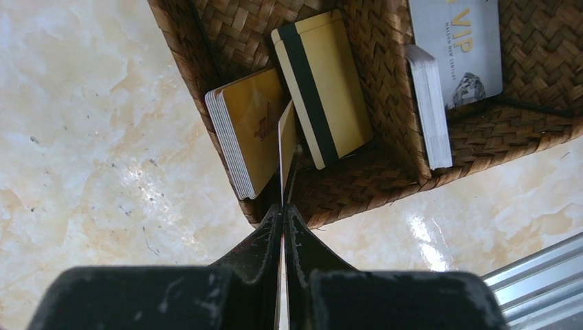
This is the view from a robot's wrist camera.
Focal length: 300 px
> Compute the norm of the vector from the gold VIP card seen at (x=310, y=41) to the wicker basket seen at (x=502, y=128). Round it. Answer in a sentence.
The gold VIP card seen at (x=310, y=41) and the wicker basket seen at (x=502, y=128) are 13cm apart.
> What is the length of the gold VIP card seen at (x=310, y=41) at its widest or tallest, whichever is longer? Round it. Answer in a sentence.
In the real world, the longest dimension of the gold VIP card seen at (x=310, y=41) is about 9cm.
